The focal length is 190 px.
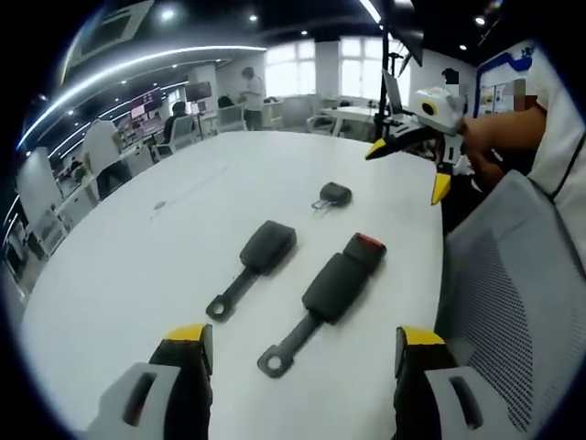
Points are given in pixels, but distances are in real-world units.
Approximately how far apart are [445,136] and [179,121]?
2.327 metres

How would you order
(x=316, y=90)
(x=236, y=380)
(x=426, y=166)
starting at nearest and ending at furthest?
(x=236, y=380)
(x=426, y=166)
(x=316, y=90)

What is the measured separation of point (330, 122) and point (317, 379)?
9.526 ft

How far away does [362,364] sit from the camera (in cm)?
15.1

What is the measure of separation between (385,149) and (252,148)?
483 millimetres

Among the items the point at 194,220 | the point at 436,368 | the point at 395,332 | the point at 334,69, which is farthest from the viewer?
the point at 334,69

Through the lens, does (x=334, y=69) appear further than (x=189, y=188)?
Yes

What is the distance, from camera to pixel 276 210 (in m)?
0.337

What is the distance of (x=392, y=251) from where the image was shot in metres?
0.257

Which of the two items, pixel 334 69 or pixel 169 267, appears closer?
pixel 169 267

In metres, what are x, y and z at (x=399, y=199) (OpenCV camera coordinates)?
(0.202, -0.070, 0.359)

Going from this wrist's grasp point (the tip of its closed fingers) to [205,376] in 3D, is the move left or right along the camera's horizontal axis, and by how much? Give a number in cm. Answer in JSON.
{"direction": "left", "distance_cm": 4.5}

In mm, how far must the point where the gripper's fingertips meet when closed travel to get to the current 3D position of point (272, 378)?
88

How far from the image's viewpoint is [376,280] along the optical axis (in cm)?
22.5

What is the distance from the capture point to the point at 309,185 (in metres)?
0.400

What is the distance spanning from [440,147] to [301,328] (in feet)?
1.102

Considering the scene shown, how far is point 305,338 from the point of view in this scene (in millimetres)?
175

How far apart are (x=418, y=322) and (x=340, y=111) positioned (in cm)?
222.4

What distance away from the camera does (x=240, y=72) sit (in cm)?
336.9

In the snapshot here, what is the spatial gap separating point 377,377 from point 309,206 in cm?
28.2

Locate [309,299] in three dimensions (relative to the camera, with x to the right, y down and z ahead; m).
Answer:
(0.008, 0.068, 0.193)

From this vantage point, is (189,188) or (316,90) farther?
(316,90)

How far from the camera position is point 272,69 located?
11.839 ft

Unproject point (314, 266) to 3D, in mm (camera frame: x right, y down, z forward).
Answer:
(17, 42, 246)

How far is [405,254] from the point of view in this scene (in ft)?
0.828

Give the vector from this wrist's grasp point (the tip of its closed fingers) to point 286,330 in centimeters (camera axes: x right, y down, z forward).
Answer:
(-1.9, 4.2, 6.8)

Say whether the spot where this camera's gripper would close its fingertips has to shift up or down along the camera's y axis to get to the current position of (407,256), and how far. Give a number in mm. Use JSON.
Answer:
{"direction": "up", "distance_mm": 26}
